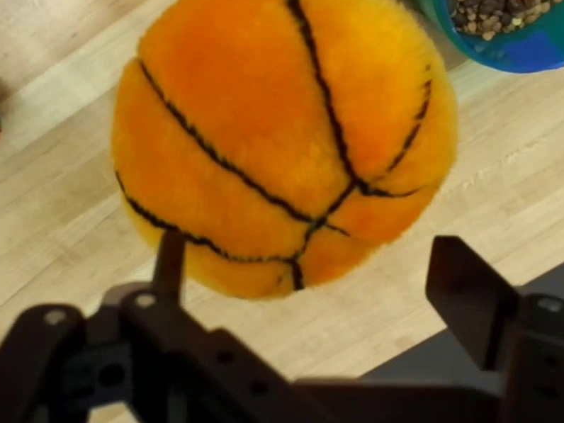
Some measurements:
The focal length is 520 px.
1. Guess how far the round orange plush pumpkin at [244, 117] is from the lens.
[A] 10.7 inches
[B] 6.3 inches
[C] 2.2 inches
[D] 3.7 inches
B
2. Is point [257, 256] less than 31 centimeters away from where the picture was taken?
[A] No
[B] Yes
B
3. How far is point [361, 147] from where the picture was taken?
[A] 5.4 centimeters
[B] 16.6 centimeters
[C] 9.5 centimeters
B
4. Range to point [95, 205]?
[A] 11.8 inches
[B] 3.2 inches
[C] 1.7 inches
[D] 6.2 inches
A
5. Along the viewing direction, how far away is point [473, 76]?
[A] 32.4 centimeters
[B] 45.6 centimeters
A
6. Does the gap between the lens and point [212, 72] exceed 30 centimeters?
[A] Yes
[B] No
B
